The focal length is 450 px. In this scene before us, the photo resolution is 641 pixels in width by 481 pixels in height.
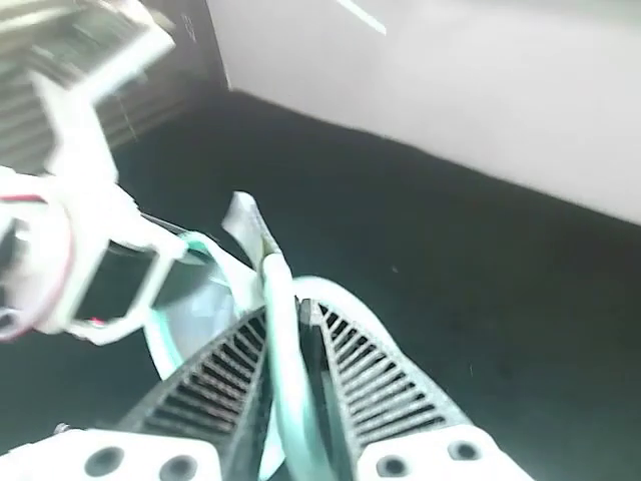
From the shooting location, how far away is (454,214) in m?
0.56

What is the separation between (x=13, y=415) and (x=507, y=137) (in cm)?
60.6

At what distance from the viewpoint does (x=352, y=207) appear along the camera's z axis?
611 mm

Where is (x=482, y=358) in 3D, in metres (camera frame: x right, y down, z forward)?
(0.137, 0.108, 0.414)

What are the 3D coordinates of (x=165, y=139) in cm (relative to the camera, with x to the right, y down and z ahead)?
(-29.2, -17.6, 79.2)

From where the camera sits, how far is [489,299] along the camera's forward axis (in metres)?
0.46

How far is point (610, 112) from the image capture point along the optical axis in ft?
1.44

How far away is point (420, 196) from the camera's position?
595 millimetres

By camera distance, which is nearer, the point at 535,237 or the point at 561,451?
the point at 561,451

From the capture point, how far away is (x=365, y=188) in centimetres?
63.7

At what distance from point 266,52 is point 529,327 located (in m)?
0.57

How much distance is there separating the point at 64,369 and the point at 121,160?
15.68 inches

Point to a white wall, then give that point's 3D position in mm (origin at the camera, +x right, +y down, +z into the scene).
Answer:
(450, 89), at (140, -179, 539)

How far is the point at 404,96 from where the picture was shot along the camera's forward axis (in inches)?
23.33

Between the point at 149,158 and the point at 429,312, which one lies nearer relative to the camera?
the point at 429,312

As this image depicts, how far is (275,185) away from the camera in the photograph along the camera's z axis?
66.8 centimetres

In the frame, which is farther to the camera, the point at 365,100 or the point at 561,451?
the point at 365,100
